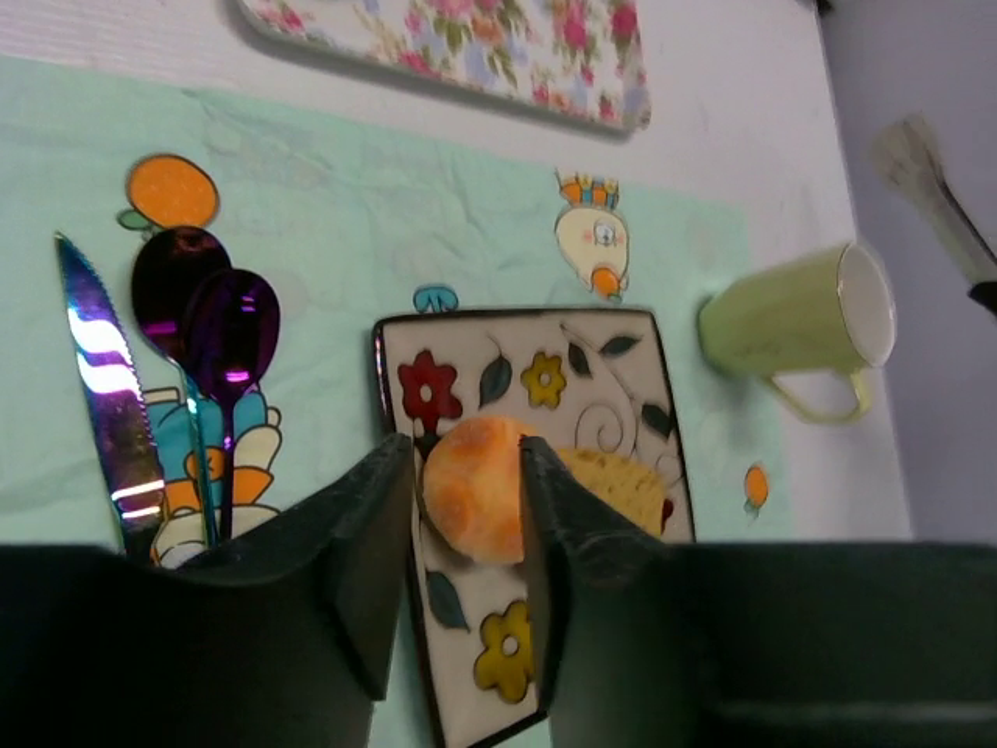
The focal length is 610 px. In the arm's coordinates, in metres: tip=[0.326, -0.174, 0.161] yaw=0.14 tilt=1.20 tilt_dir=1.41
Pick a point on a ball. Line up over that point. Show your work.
Ball: at (475, 488)
Spot straight below the gripper: (268, 475)
Offset right in the picture ≈ 0.075 m
Offset up in the picture ≈ -0.006 m
Picture right, in the arm's axes = (cos(yaw), sin(yaw)) = (cos(0.14), sin(0.14)) = (0.990, 0.140)
Picture up, in the arm's axes = (-sin(yaw), cos(yaw)) = (-0.140, 0.990)
Move = offset right · picture right + offset up · picture up = 0.075 · (0.990, 0.140) + (-0.006) · (-0.140, 0.990) = (0.075, 0.005) m
Goal = tip + move = (0.326, -0.174) + (0.075, 0.005) = (0.401, -0.169) m
Length of the move = √(0.075² + 0.005²) = 0.075 m
Already lined up (within 0.02 m)? 0.075 ≥ 0.02, so no
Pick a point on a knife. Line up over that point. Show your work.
Knife: at (109, 405)
Spot straight below the gripper: (268, 475)
Offset right in the picture ≈ -0.063 m
Offset up in the picture ≈ 0.023 m
Picture right, in the arm's axes = (cos(yaw), sin(yaw)) = (cos(0.14), sin(0.14)) = (0.990, 0.140)
Picture up, in the arm's axes = (-sin(yaw), cos(yaw)) = (-0.140, 0.990)
Move = offset right · picture right + offset up · picture up = -0.063 · (0.990, 0.140) + 0.023 · (-0.140, 0.990) = (-0.066, 0.014) m
Goal = tip + move = (0.326, -0.174) + (-0.066, 0.014) = (0.260, -0.160) m
Length of the move = √((-0.066)² + 0.014²) = 0.067 m
Already lined up (within 0.02 m)? 0.067 ≥ 0.02, so no
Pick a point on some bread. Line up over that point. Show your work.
Bread: at (622, 482)
Spot straight below the gripper: (268, 475)
Offset right in the picture ≈ 0.189 m
Offset up in the picture ≈ 0.002 m
Picture right, in the arm's axes = (cos(yaw), sin(yaw)) = (cos(0.14), sin(0.14)) = (0.990, 0.140)
Picture up, in the arm's axes = (-sin(yaw), cos(yaw)) = (-0.140, 0.990)
Move = offset right · picture right + offset up · picture up = 0.189 · (0.990, 0.140) + 0.002 · (-0.140, 0.990) = (0.187, 0.028) m
Goal = tip + move = (0.326, -0.174) + (0.187, 0.028) = (0.513, -0.146) m
Length of the move = √(0.187² + 0.028²) = 0.189 m
Already lined up (within 0.02 m)? 0.189 ≥ 0.02, so no
